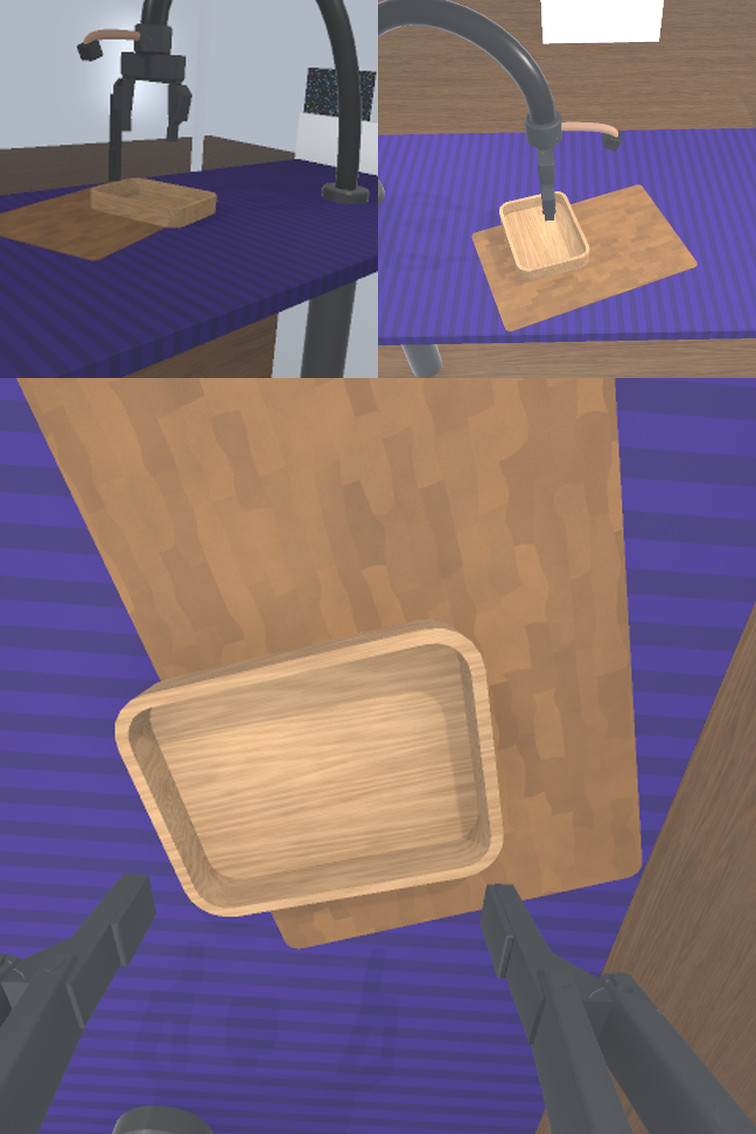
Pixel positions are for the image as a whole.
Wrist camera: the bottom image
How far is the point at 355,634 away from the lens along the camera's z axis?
23.4 centimetres

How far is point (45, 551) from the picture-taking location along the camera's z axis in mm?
210

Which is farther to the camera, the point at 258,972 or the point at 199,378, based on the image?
the point at 258,972

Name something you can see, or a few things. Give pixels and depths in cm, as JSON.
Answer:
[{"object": "tray", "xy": [320, 769], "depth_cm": 26.1}]

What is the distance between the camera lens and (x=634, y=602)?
0.238 meters

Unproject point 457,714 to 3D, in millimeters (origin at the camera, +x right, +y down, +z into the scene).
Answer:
(42, -23, 252)

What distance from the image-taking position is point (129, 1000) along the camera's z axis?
0.337m

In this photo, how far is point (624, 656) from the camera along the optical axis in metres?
0.247

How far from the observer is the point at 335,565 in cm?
22.0

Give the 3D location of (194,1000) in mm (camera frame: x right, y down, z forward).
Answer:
(-140, 186, 339)

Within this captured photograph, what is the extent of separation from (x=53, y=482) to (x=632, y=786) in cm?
33.8

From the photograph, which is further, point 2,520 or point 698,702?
point 698,702

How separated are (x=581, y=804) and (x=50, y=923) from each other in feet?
1.177

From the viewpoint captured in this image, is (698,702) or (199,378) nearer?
(199,378)

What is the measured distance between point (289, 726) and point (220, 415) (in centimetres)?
14.3

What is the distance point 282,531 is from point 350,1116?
464 millimetres

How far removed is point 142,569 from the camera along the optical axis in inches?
8.47

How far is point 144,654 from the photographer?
9.17 inches
